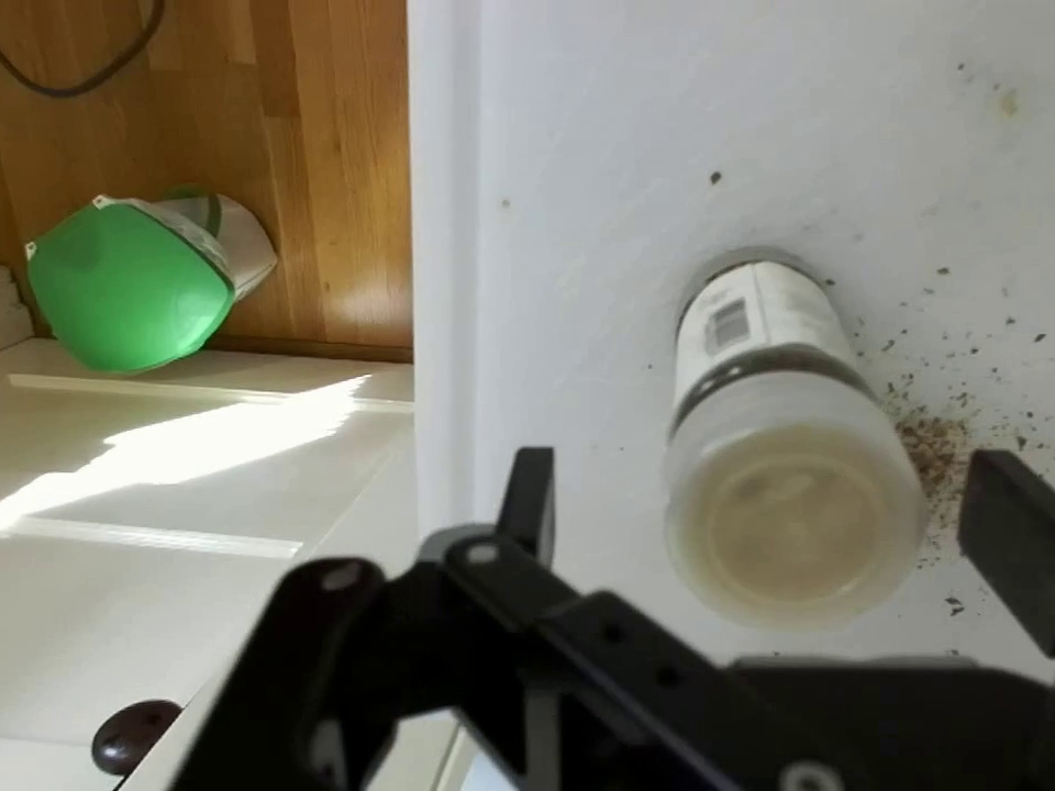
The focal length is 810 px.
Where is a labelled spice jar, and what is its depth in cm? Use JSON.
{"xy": [797, 501], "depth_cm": 13.5}
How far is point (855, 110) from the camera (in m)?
0.213
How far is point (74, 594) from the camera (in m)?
0.785
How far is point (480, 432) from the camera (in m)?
0.268
